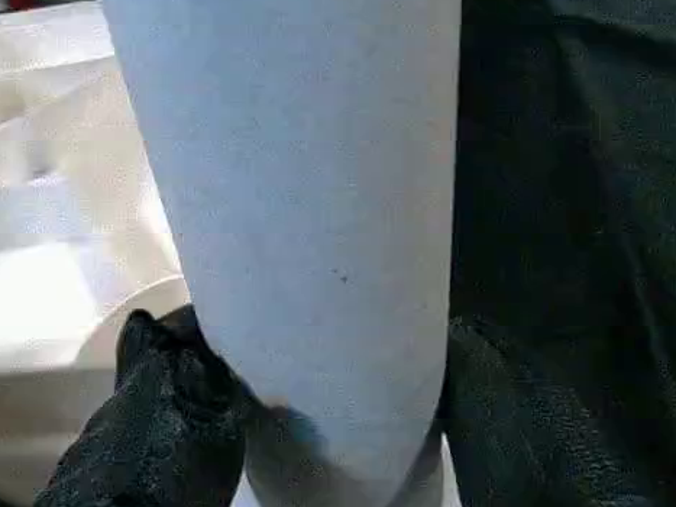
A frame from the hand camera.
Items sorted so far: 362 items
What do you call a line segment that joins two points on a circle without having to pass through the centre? It is called a chord.
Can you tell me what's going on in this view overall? A large, smooth, pale object fills the middle of the view, with black gripper fingers on either side near the bottom. Bright, whitish surfaces show on the left, while the right side is covered by dark, slightly creased material.
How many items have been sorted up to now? So far, 362 items have been sorted.
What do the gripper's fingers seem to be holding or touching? A smooth, pale grey-white rounded object
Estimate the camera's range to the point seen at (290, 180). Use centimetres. 5.9 cm
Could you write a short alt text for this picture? A close-up of a smooth, pale rounded object between two black gripper fingers, with dark material on the right.
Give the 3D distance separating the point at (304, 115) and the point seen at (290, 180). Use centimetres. 0.7 cm
